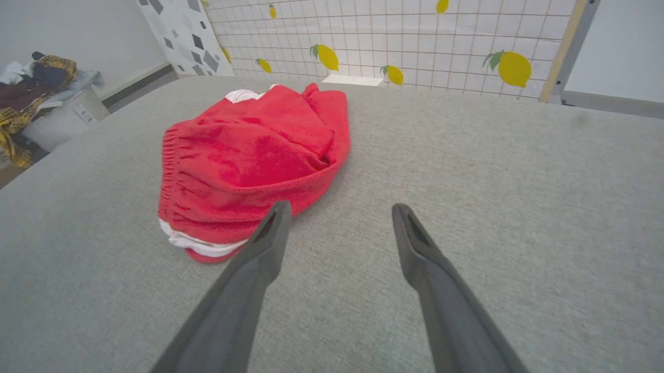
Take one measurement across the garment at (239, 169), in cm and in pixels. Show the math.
Real span ≈ 21.1 cm
Edge pixels: (158, 214), (346, 110)
Span in pixels = √((346 - 158)² + (214 - 110)²) = 215 px
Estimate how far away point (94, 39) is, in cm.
131.7
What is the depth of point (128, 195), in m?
0.29
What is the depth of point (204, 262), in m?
0.20
